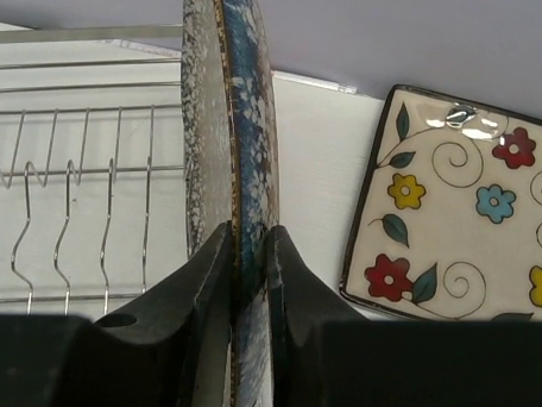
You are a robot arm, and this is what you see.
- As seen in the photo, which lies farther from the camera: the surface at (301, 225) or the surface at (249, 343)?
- the surface at (301, 225)
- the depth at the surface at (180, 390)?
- 6.3 cm
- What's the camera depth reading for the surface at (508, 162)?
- 42.4 cm
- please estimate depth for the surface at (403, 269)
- 39.5 cm
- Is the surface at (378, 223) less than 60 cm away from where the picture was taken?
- yes
